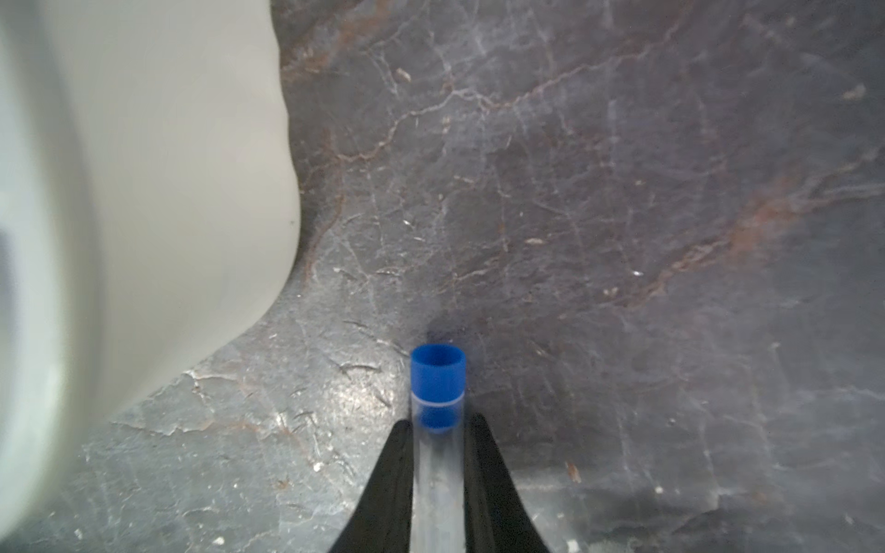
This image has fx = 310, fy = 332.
Prompt: the blue cap near [438, 360] how wide
(Unit: inches)
Response: 0.6

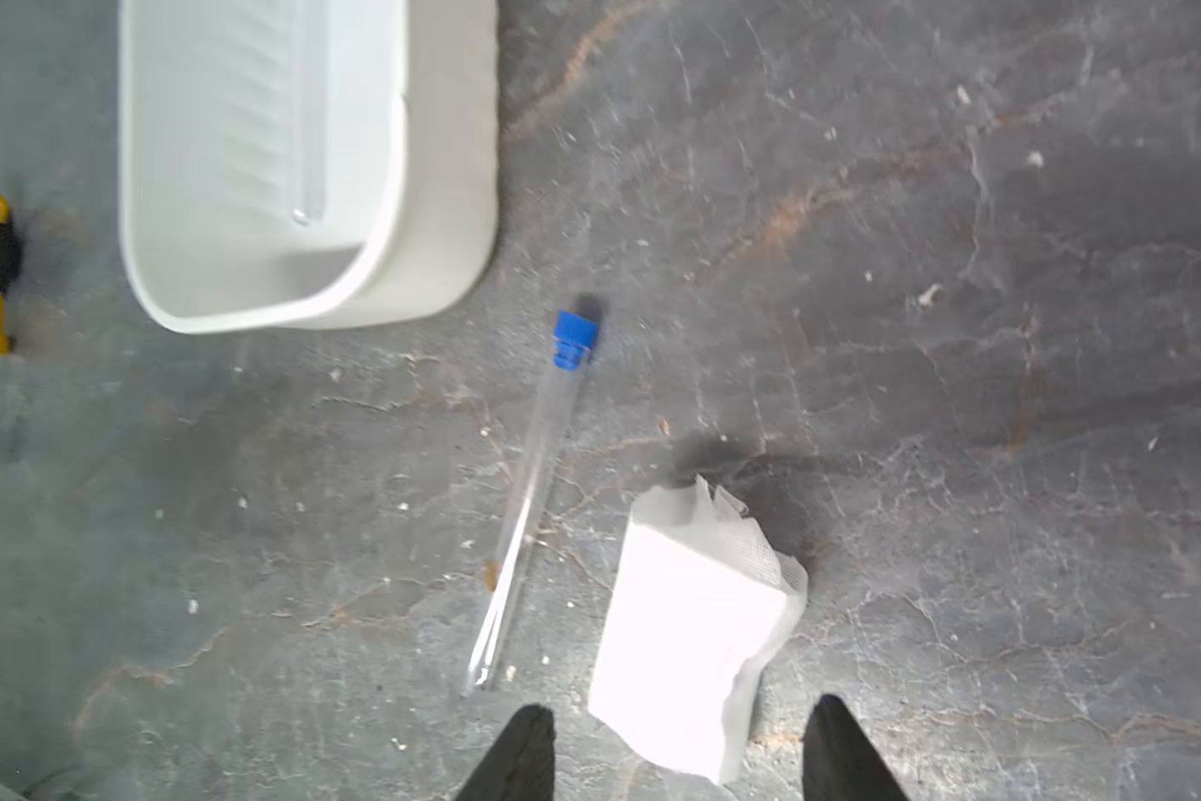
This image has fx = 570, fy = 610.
Prompt: the wipe near [709, 596] how wide
(Unit: inches)
Response: 2.1

